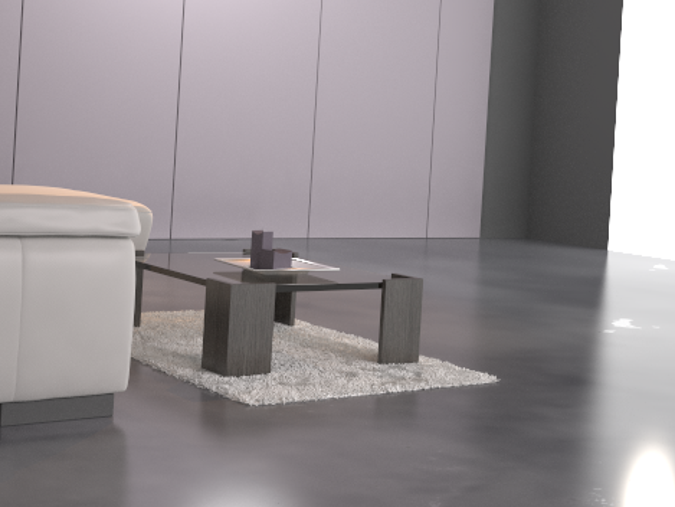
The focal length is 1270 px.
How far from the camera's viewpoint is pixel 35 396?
313 cm

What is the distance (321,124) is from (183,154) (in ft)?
3.38

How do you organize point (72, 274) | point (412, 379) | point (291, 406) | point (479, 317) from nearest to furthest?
1. point (72, 274)
2. point (291, 406)
3. point (412, 379)
4. point (479, 317)

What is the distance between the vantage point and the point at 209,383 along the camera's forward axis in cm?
366

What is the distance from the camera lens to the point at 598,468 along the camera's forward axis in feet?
9.70

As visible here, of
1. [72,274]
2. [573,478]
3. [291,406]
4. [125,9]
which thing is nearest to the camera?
[573,478]

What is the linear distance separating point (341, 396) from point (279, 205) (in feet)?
15.9

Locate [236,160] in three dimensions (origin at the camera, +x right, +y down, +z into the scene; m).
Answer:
(-0.64, -0.59, 8.17)

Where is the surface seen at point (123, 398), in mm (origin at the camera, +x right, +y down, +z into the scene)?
(-564, 379, 3479)

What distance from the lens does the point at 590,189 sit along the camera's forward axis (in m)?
9.07

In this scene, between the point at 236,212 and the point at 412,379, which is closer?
the point at 412,379

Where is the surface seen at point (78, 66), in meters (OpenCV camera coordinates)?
(-1.51, -1.09, 7.52)

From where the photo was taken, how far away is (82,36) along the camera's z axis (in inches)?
296

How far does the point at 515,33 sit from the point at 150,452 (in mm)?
6987

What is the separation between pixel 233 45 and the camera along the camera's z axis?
806 centimetres

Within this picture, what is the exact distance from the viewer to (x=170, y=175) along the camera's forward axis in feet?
26.0

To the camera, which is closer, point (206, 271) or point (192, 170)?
point (206, 271)

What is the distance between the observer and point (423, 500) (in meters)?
2.65

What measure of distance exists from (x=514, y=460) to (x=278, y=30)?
5621mm

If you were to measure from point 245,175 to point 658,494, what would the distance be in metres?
5.69

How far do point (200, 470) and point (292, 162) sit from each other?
5693 mm

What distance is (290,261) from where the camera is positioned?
4145 mm

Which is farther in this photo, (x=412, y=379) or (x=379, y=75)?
(x=379, y=75)
